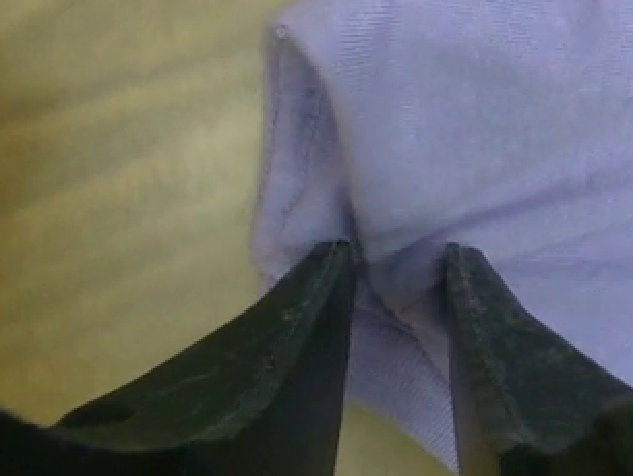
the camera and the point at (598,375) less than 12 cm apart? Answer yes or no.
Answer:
Yes.
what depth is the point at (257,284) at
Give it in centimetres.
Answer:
17 cm.
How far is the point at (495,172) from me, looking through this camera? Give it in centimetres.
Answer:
15 cm.
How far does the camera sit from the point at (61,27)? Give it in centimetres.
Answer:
16 cm.
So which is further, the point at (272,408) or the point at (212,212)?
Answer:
The point at (212,212).
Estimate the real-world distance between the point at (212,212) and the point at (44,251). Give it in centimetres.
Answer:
4 cm.
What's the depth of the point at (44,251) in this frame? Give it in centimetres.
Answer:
17 cm.
